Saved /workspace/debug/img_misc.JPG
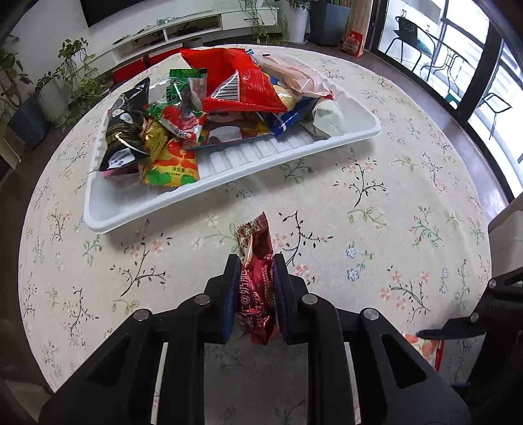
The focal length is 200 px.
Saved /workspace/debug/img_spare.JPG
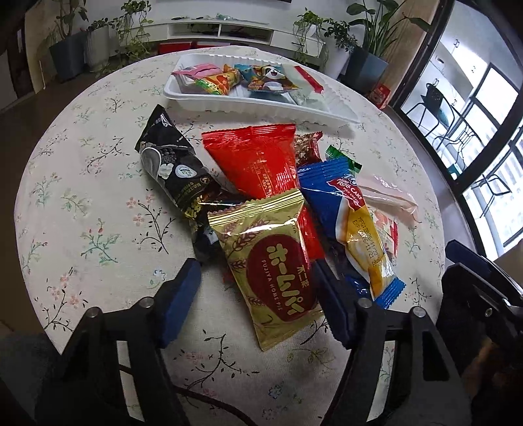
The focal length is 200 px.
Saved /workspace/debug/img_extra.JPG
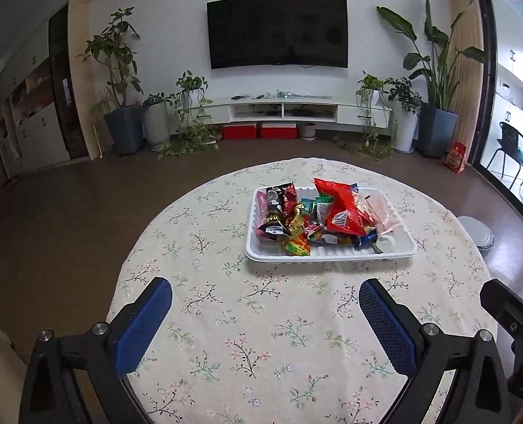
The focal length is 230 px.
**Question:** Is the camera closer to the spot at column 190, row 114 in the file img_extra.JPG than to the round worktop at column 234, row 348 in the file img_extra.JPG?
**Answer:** no

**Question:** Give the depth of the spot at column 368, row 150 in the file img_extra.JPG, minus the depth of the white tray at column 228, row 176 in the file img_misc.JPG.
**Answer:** 172.4 centimetres

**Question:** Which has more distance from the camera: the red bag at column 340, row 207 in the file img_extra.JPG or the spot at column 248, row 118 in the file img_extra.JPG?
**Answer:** the spot at column 248, row 118 in the file img_extra.JPG

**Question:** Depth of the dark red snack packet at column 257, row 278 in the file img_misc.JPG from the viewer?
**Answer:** 9.6 centimetres

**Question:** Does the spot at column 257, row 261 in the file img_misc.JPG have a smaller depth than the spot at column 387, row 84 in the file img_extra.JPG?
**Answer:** yes

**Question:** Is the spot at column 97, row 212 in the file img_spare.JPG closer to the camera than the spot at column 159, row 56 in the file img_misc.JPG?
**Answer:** yes

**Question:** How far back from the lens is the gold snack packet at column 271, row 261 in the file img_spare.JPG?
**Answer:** 9.5 centimetres

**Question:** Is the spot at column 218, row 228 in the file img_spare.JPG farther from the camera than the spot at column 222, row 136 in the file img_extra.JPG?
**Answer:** no

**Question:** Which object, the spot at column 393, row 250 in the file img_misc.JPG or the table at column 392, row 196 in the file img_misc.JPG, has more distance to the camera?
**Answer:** the table at column 392, row 196 in the file img_misc.JPG

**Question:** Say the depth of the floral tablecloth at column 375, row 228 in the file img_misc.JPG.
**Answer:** 12.3 centimetres

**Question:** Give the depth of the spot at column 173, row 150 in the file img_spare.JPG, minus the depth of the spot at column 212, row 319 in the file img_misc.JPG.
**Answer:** 7.4 centimetres

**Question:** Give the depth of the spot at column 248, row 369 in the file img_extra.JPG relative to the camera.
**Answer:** 21.2 centimetres

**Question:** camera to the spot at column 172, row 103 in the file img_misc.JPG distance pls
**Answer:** 13.6 centimetres

